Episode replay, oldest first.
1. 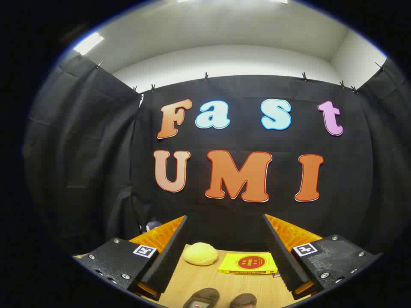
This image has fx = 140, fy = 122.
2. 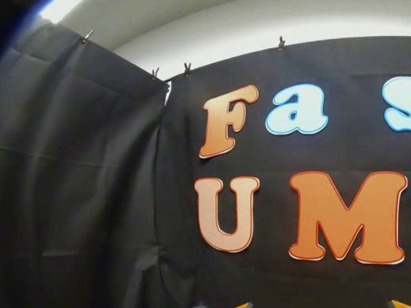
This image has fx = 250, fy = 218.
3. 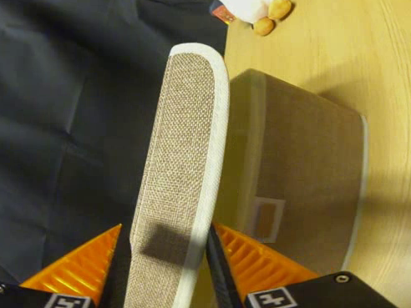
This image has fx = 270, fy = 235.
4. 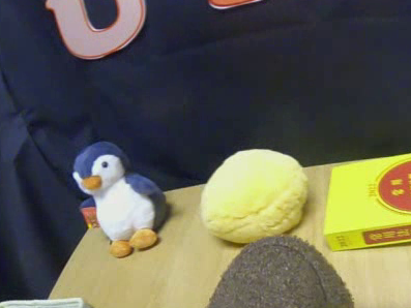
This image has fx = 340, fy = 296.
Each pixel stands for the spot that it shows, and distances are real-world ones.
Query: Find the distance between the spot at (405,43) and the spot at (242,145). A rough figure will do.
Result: Around 16 inches.
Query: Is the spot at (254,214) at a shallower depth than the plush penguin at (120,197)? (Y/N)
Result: Y.
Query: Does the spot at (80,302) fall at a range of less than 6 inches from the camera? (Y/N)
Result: N.
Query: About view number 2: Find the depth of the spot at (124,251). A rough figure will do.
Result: Around 43 inches.
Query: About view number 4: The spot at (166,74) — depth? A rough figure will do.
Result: Around 30 inches.
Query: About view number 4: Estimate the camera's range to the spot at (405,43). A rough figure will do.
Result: Around 20 inches.
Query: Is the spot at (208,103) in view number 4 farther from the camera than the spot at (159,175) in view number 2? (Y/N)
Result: N.
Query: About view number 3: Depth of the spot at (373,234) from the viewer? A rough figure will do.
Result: Around 10 inches.
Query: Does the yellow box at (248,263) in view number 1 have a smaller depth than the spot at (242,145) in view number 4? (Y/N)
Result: Y.
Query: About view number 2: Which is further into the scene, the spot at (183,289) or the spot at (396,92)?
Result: The spot at (183,289).
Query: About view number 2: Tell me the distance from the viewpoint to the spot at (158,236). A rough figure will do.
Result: Around 47 inches.
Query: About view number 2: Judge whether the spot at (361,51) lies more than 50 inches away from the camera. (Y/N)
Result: N.
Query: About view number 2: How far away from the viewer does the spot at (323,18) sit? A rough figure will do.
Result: Around 42 inches.
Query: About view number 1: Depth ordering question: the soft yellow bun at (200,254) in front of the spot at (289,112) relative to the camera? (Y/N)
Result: Y.
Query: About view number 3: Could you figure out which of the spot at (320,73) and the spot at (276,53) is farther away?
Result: The spot at (276,53).
